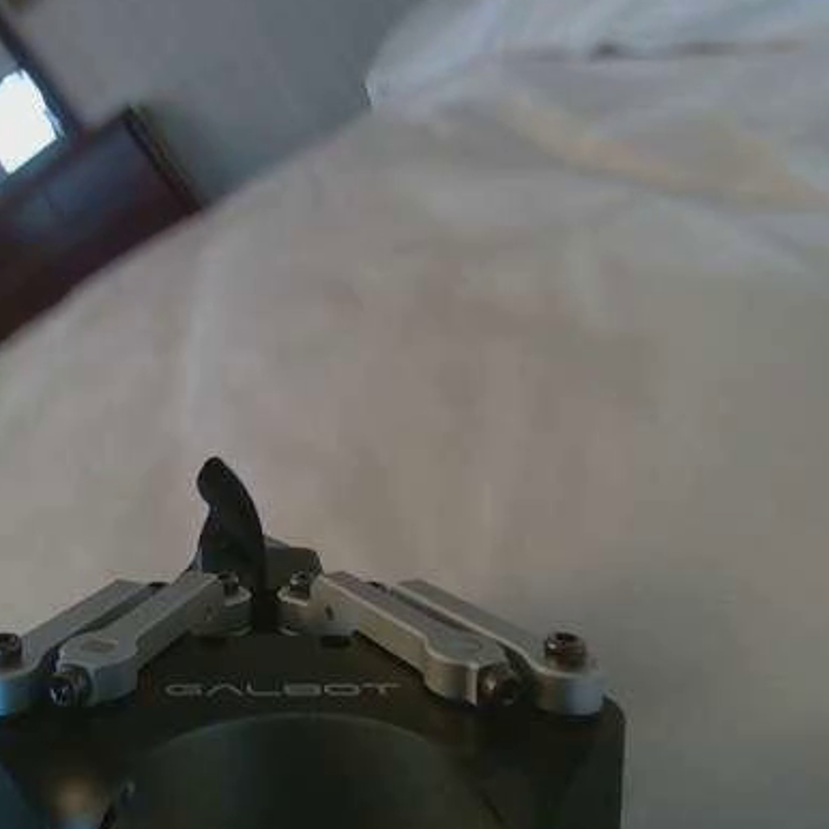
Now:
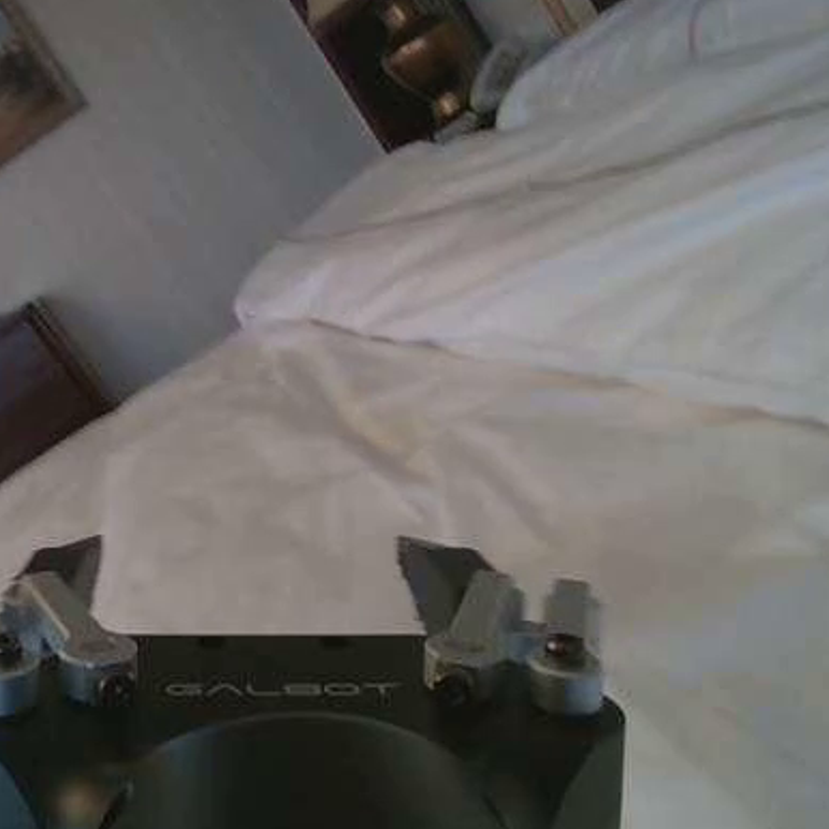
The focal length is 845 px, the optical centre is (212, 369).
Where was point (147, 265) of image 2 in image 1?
[257, 66]
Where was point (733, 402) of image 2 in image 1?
out of view
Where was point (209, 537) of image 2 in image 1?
[352, 323]
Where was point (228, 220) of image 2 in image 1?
[352, 13]
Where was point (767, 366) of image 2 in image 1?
out of view
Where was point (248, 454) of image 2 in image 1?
[408, 212]
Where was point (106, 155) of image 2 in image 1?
out of view
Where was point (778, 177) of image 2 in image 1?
out of view
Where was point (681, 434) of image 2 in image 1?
out of view
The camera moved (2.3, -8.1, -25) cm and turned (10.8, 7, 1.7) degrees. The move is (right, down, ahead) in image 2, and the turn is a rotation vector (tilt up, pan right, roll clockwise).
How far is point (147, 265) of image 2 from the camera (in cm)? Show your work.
Same point in image 1: (257, 66)
Lens distortion: small
Without the rotation = (257, 66) rotated by (-10.8, -7, -1.7) degrees = (147, 236)
Parallax in y = 236 − 265 = -29 px
Pixels from centre = 236 − 369 = -133 px
Depth = (focal length × move down − pixels from centre × move ahead) ÷ parallax = (845 × (-8.1) − (-133) × (-25)) ÷ (-29) = (-6844.5 − 3325) ÷ (-29) = -10169.5 ÷ (-29) = 350.7 cm
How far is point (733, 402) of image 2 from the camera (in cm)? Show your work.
Same point in image 1: out of view, so can't triangulate
Depth by eye ≈ 42.3 cm
